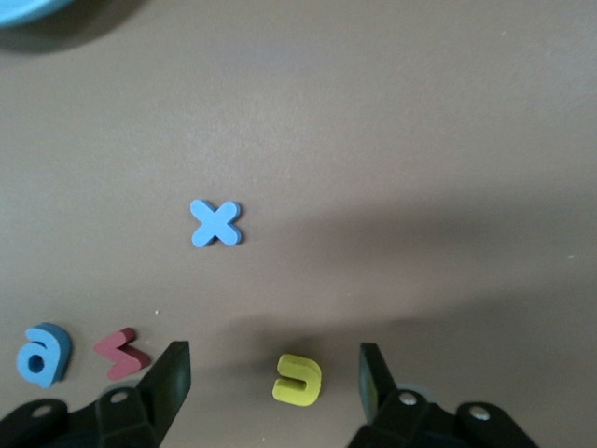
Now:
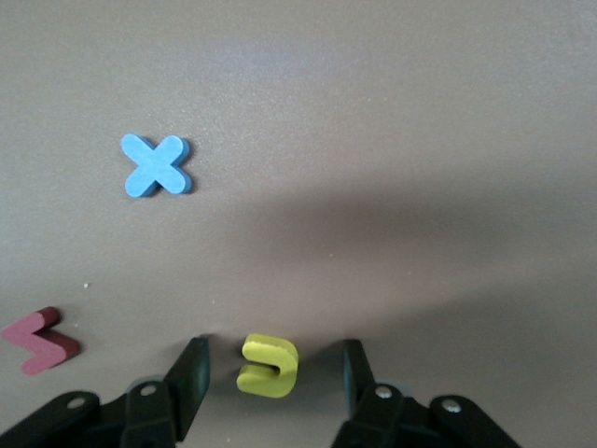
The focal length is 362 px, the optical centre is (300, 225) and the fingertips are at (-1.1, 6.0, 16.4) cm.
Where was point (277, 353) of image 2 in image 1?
[304, 370]
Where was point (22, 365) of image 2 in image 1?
[108, 372]
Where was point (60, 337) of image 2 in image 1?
[135, 351]
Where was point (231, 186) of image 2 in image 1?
[272, 238]
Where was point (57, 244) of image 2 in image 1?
[136, 281]
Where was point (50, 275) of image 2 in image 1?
[130, 303]
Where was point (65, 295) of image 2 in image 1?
[140, 319]
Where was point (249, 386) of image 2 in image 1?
[282, 396]
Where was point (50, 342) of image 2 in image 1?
[129, 355]
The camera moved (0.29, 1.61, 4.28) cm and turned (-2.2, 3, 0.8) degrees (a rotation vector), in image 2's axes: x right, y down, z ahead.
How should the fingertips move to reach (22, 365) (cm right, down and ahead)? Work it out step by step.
In image 1: (108, 372)
Lens distortion: small
Without the rotation = (108, 372) rotated by (2.2, -3, -0.8) degrees = (88, 363)
Disparity in x = 88 - 22 = 66 px
Pixels from centre = 88 - 300 = -212 px
Depth = (focal length * move right - pixels from centre * move ahead) / disparity = (362 * 0.29 - (-212) * 4.28) / 66 = (104.98 - (-907.36)) / 66 = 1012.34 / 66 = 15.3 cm
Right of the camera ~ -11.9 cm
Down from the camera ~ 6.0 cm
From the fingertips = (right, down, depth) - fingertips = (-11.9, 6.0, 15.3) - (-1.1, 6.0, 16.4) = (-10.8, 0.0, -1.1) cm
If I closed now, would that point be between the fingertips? no
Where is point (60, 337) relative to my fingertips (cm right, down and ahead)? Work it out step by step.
In image 1: (135, 351)
Lens distortion: small
Without the rotation = (135, 351) rotated by (2.2, -3, -0.8) degrees = (116, 341)
Disparity in x = 116 - 60 = 56 px
Pixels from centre = 116 - 300 = -184 px
Depth = (focal length * move right - pixels from centre * move ahead) / disparity = (362 * 0.29 - (-184) * 4.28) / 56 = (104.98 - (-787.52)) / 56 = 892.5 / 56 = 15.9 cm
Right of the camera ~ -10.7 cm
Down from the camera ~ 5.0 cm
From the fingertips = (right, down, depth) - fingertips = (-10.7, 5.0, 15.9) - (-1.1, 6.0, 16.4) = (-9.6, -1.0, -0.5) cm
If I closed now, would that point be between the fingertips? no
